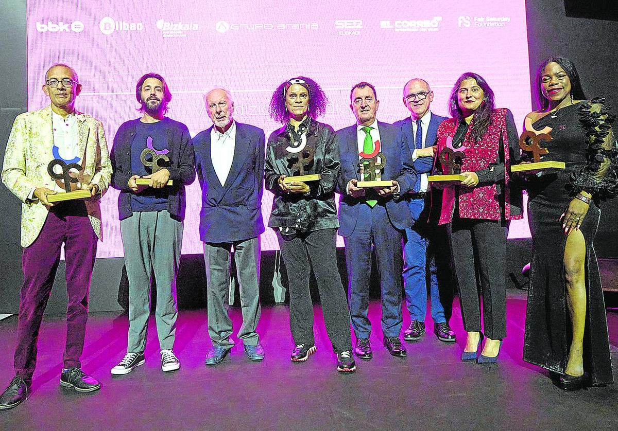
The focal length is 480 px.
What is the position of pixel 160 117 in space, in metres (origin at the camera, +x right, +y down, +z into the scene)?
(-0.98, -0.65, 3.20)

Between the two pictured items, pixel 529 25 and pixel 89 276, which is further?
pixel 529 25

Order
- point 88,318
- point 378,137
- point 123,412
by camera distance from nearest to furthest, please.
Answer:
1. point 123,412
2. point 378,137
3. point 88,318

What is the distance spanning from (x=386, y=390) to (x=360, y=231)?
1.02 metres

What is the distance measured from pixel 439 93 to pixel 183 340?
3.41 meters

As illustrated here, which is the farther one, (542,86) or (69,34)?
(69,34)

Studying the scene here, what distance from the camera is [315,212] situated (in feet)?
9.73

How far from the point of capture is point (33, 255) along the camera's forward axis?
2.61 metres

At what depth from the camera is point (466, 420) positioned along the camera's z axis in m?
2.16

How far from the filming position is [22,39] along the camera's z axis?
4828mm

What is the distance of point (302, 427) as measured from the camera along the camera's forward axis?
215 cm

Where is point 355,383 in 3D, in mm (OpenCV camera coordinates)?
(257, 931, 2666)

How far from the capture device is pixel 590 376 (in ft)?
8.21

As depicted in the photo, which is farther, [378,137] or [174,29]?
[174,29]

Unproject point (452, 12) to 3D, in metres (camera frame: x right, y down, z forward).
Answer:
(1.48, -2.10, 4.99)

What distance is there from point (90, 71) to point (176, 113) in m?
0.94

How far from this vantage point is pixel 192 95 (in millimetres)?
4781

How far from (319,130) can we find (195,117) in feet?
7.00

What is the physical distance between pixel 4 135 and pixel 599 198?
5.18 metres

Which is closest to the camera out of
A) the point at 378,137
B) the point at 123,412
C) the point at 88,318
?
the point at 123,412

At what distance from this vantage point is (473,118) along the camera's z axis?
2.92 meters

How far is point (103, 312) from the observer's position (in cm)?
492
